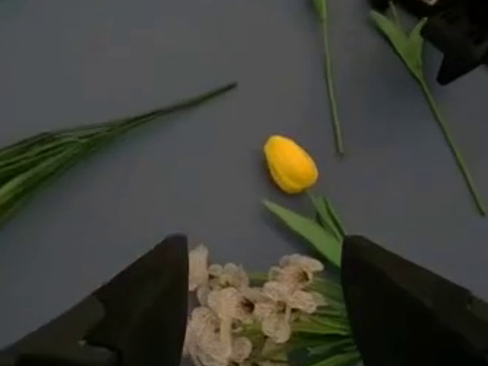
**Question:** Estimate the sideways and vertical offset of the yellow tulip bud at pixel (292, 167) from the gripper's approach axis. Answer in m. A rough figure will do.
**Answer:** 0.04 m right, 0.06 m down

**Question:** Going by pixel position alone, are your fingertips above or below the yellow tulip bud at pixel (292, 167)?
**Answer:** below

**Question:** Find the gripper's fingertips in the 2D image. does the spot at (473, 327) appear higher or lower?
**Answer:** lower

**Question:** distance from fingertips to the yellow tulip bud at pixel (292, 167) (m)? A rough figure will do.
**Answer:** 0.25 m

